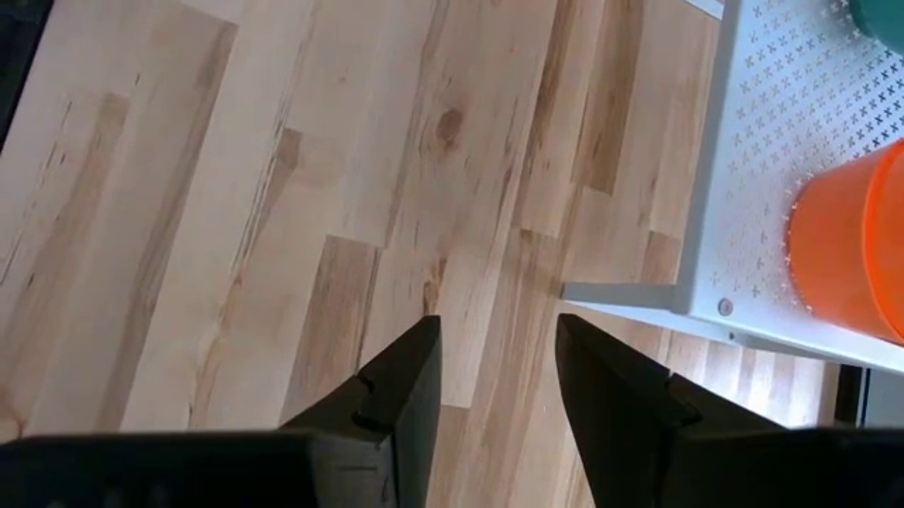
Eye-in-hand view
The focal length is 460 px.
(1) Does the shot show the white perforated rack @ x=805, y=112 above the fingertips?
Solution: yes
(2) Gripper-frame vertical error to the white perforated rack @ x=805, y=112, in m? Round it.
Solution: 0.04m up
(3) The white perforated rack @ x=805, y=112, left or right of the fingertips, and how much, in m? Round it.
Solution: 0.20m right
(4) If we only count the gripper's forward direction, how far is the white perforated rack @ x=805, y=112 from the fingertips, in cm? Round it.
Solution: about 19cm
